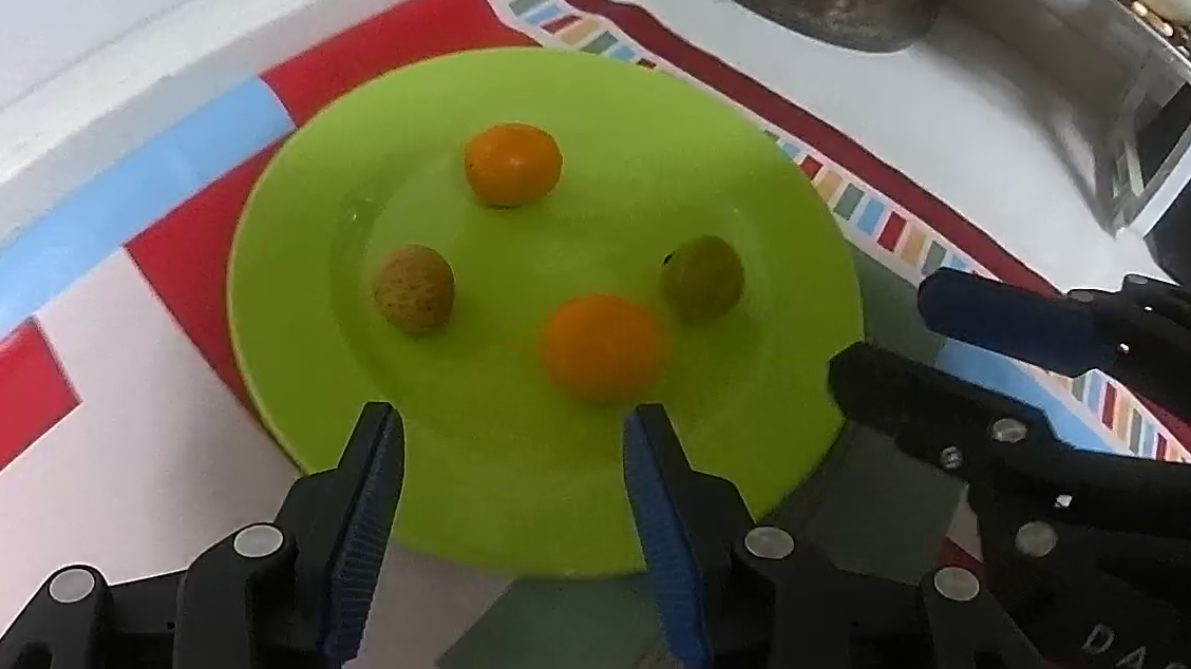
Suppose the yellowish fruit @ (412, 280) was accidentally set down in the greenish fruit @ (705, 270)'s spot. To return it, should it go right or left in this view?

Left.

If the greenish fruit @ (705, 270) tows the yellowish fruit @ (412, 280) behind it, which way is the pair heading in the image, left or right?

Right.

